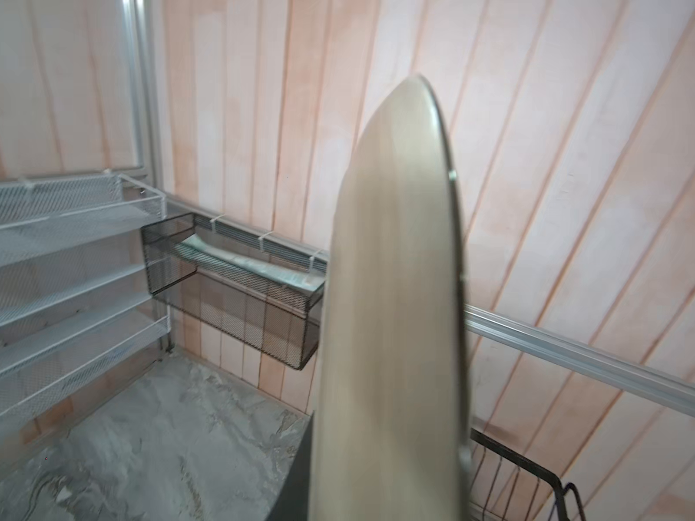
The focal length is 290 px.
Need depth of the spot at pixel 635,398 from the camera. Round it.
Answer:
About 45 cm.
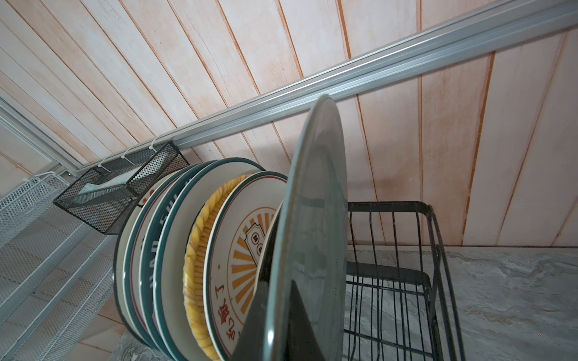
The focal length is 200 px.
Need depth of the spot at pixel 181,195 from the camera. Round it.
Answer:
About 17 cm.
